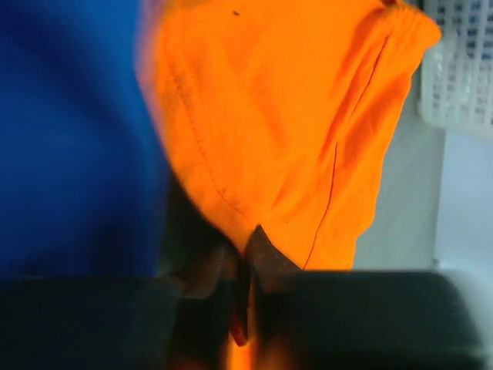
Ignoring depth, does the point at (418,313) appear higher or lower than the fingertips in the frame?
Lower.

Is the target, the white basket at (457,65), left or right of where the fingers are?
Right.

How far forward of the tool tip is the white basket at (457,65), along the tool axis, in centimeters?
19.2 centimeters.

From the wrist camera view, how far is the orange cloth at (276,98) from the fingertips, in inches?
2.5 inches.

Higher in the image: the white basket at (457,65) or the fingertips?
The white basket at (457,65).

